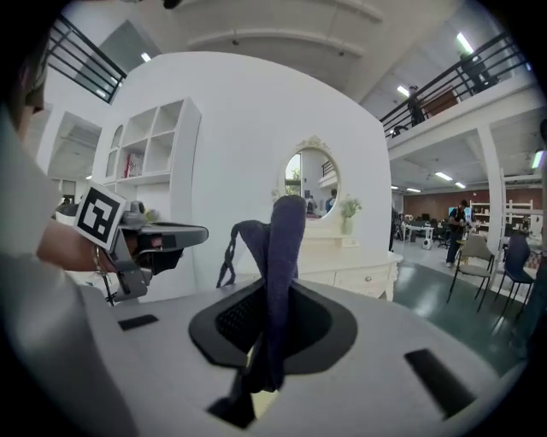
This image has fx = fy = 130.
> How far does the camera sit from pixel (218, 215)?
It's roughly 97.6 cm from the lens.
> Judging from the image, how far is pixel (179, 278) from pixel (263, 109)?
It's about 152.9 cm.
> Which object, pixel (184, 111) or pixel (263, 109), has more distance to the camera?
Pixel (263, 109) is further.
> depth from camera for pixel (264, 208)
99.1 cm, roughly.
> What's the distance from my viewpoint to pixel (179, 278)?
I'd estimate 76.3 cm.
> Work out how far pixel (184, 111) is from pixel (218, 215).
Somewhere around 86.0 cm.
